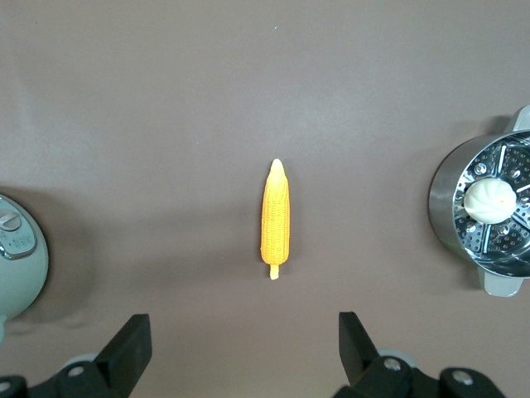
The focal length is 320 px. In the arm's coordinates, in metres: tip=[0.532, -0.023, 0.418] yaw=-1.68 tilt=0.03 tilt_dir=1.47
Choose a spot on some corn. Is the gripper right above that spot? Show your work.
Corn: pixel (275, 213)
Spot straight below the gripper: (264, 208)
Offset right in the picture ~ 0.018 m
Offset up in the picture ~ -0.007 m
Picture right, in the arm's axes = (cos(yaw), sin(yaw)) = (cos(-1.68), sin(-1.68)) = (-0.109, -0.994)
Picture up, in the arm's axes = (-sin(yaw), cos(yaw)) = (0.994, -0.109)
Move = offset right * picture right + offset up * picture up = 0.018 * (-0.109, -0.994) + (-0.007) * (0.994, -0.109) = (-0.009, -0.017) m
Goal = tip + move = (0.532, -0.023) + (-0.009, -0.017) = (0.523, -0.040) m
Length of the move = sqrt((-0.009)**2 + (-0.017)**2) = 0.019 m
Lined up (within 0.02 m)? 0.019 < 0.02, so yes
